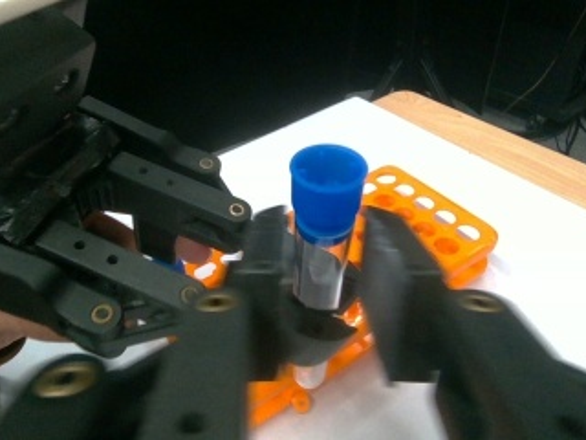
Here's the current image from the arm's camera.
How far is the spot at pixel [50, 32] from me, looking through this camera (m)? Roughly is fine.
0.12 m.
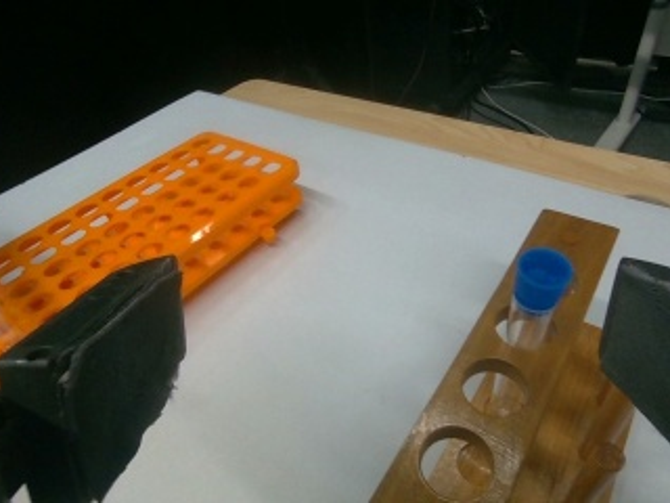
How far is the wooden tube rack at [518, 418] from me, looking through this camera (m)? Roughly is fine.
0.15 m.
